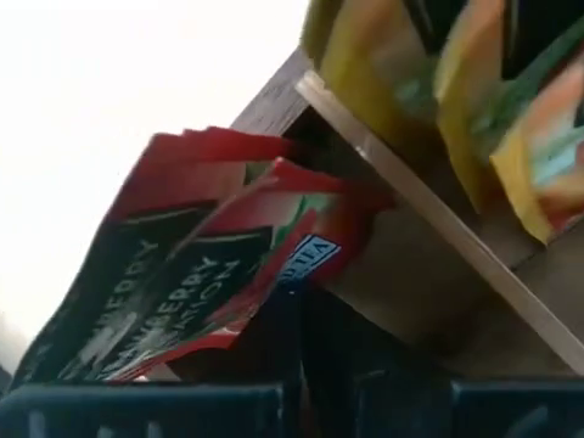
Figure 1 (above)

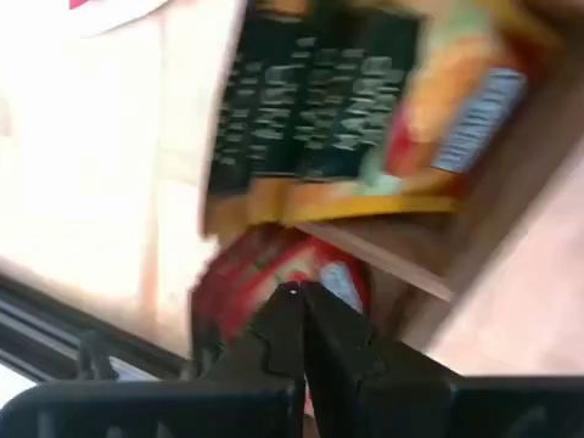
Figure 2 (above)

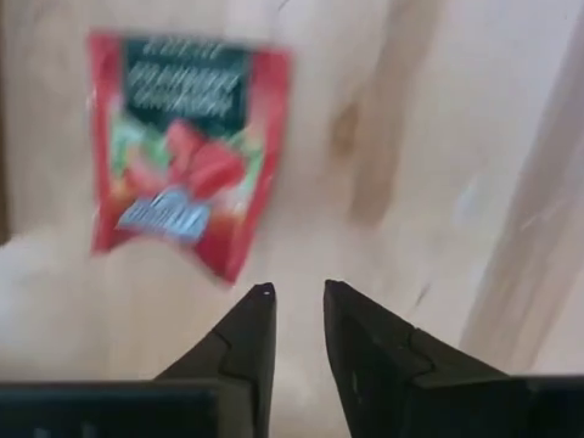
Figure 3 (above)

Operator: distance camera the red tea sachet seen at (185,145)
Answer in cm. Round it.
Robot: 13 cm.
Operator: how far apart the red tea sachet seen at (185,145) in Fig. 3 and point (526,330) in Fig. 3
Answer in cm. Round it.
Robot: 13 cm.
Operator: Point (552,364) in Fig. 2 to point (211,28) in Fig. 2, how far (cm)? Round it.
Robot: 19 cm.
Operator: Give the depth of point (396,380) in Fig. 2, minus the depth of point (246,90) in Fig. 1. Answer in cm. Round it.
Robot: -5 cm.
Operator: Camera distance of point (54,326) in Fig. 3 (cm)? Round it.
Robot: 18 cm.
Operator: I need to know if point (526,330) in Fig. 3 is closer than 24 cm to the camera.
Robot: Yep.
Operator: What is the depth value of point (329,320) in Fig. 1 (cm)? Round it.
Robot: 8 cm.
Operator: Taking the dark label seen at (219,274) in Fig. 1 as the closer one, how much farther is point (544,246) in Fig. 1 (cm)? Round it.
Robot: 3 cm.
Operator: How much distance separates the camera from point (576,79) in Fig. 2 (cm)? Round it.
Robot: 12 cm.
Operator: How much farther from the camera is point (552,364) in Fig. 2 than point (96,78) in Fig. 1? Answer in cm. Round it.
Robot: 5 cm.
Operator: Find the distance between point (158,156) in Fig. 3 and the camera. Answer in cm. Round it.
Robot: 13 cm.
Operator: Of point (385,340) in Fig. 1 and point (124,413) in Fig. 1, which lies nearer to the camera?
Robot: Point (124,413) in Fig. 1.
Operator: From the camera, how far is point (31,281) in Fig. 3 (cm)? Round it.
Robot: 17 cm.
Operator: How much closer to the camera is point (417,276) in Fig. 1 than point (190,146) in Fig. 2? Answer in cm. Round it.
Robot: 6 cm.
